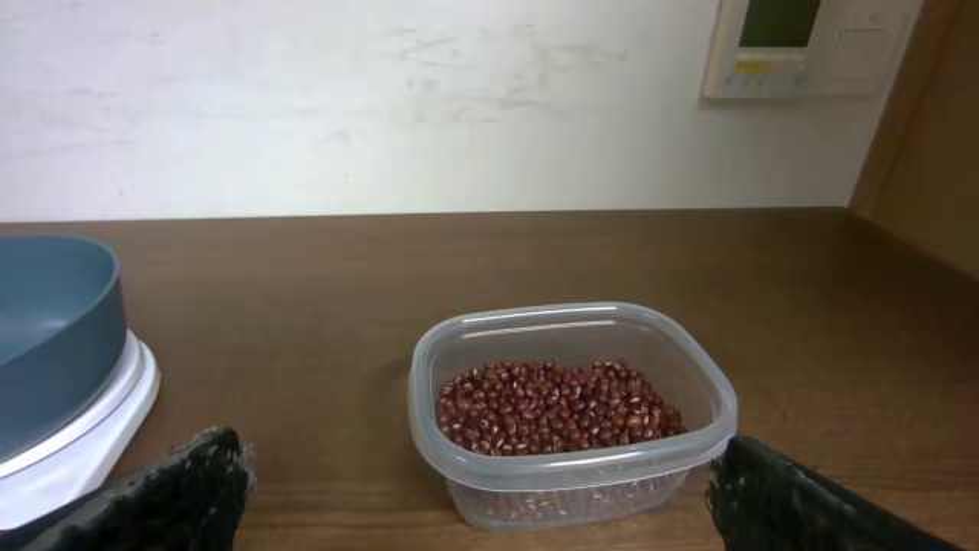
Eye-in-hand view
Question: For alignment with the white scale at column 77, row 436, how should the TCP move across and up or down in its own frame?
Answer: Left by 22.5 cm and down by 12.2 cm

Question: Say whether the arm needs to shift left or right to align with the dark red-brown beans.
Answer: Right

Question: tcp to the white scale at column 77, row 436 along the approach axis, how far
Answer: Approximately 13.5 cm

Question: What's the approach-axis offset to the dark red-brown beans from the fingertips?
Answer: Approximately 15.3 cm

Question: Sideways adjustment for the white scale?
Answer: Left by 22.5 cm

